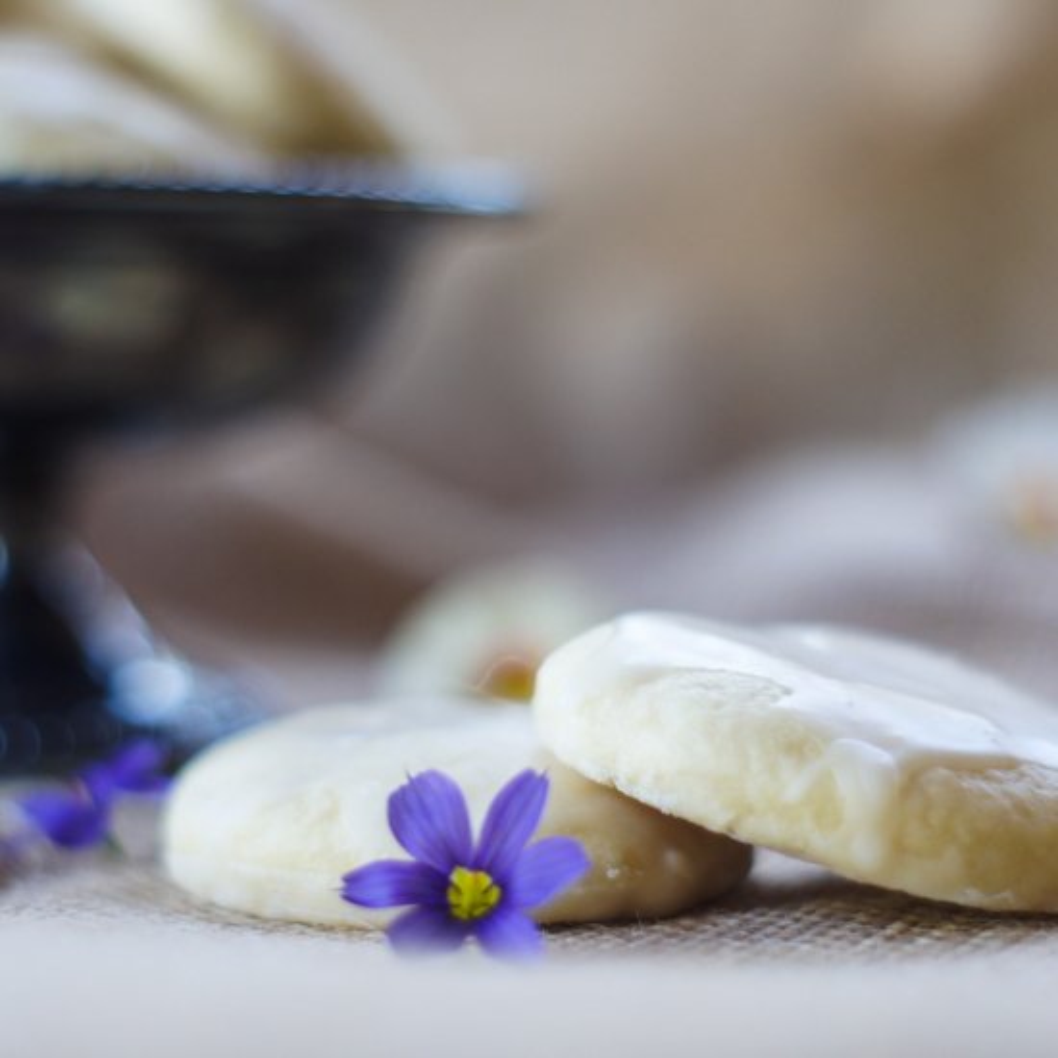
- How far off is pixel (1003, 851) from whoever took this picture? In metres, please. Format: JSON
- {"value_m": 0.251}
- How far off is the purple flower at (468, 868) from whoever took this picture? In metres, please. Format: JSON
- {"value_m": 0.255}
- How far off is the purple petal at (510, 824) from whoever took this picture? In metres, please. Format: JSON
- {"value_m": 0.257}
